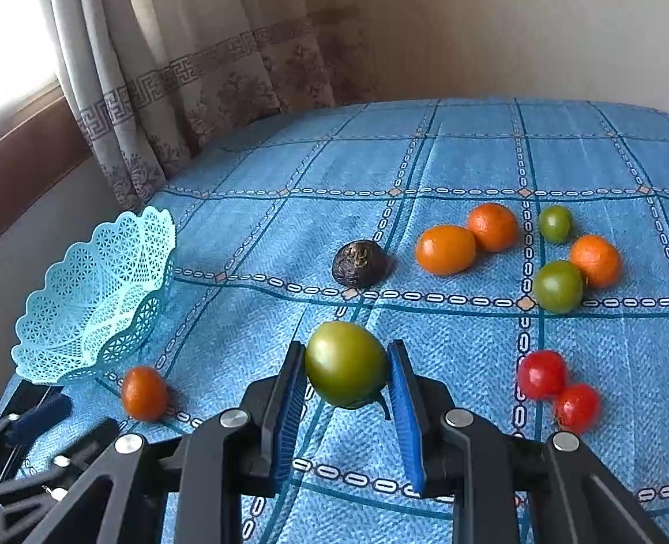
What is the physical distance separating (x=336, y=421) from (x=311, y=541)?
72 millimetres

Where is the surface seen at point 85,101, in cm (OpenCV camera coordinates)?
(-33.4, -22.1, 34.4)

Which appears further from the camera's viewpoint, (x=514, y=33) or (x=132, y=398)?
(x=514, y=33)

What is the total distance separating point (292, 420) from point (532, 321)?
0.568ft

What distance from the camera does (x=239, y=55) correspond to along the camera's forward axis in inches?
23.35

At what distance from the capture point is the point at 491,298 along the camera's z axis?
0.726 ft

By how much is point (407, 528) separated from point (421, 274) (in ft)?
0.566

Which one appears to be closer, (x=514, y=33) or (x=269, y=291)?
(x=269, y=291)

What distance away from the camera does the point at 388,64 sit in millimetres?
1038

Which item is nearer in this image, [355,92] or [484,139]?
[484,139]

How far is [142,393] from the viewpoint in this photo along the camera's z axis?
0.205 meters

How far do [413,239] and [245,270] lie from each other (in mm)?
146

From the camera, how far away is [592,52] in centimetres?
70.9

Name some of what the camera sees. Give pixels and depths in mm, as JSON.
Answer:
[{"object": "green tomato", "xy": [346, 363], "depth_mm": 108}]

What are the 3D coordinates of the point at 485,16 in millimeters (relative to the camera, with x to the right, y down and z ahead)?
(452, -769, 795)

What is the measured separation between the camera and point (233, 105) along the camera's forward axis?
0.645 meters

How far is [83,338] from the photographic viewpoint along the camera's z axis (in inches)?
11.62

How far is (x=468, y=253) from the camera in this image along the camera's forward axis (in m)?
0.232
